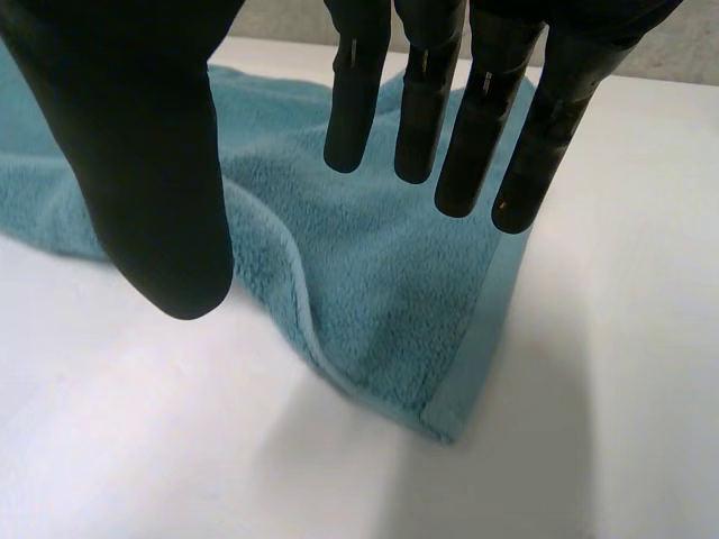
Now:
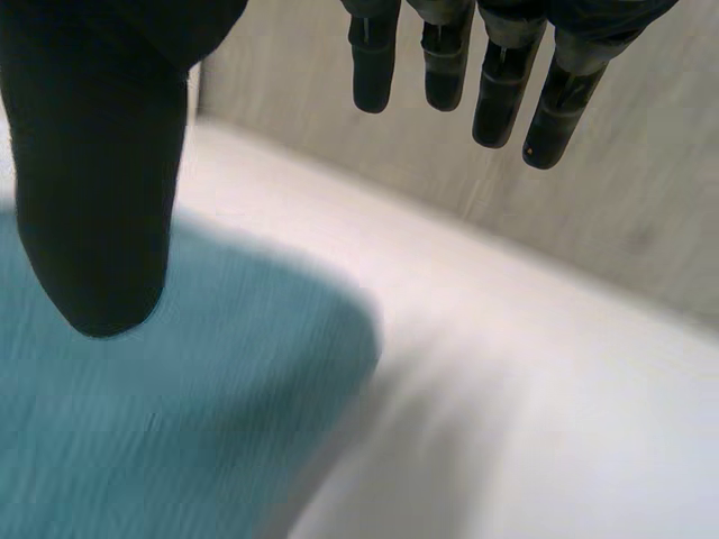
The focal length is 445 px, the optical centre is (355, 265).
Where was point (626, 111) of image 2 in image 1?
out of view
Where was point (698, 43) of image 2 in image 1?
out of view
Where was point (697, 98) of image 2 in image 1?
out of view
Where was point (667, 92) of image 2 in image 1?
out of view
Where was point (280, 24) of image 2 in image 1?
out of view
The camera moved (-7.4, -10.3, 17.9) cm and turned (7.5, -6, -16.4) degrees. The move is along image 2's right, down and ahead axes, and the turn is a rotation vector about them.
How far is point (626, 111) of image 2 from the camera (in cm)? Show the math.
Match in image 1: out of view, so can't triangulate
Depth by eye ≈ 49.7 cm
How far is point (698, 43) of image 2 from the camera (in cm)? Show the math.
Match in image 1: out of view, so can't triangulate
Depth by eye ≈ 44.3 cm
